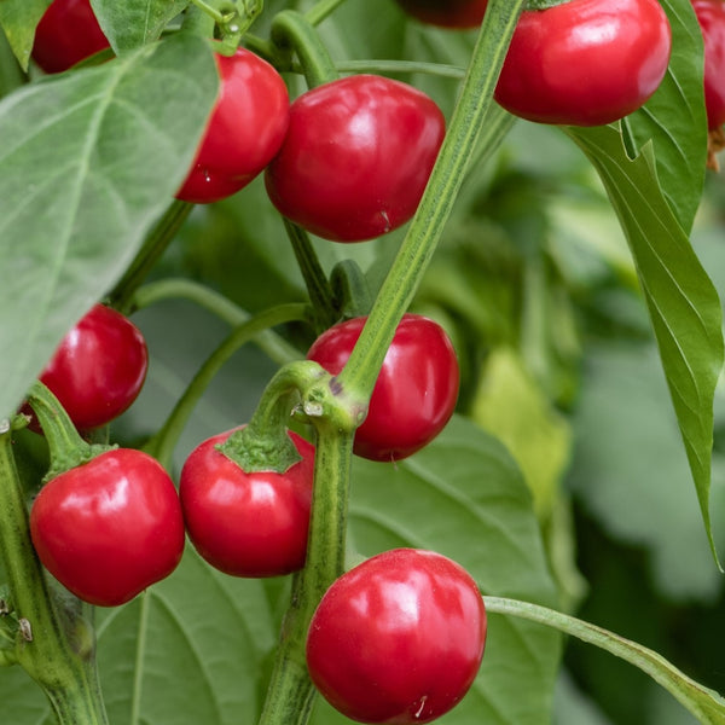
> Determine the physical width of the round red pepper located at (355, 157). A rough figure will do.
Around 1 in.
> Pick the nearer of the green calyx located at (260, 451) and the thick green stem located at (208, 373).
The green calyx.
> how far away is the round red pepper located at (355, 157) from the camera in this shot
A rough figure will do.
Around 11 in.
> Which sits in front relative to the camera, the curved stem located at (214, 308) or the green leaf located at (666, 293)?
The green leaf.
